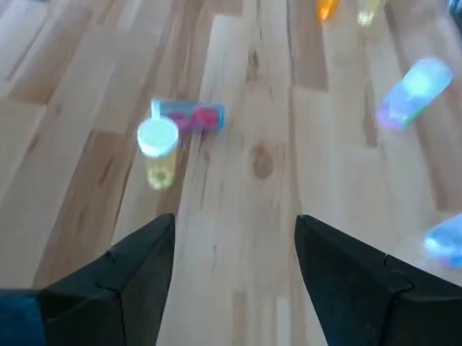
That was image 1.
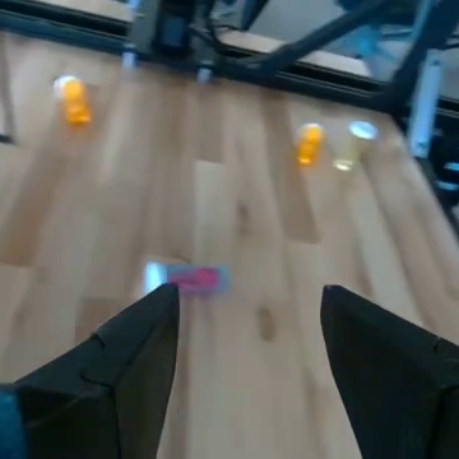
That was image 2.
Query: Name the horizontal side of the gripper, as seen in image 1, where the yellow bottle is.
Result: left
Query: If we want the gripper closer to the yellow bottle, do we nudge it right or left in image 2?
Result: right
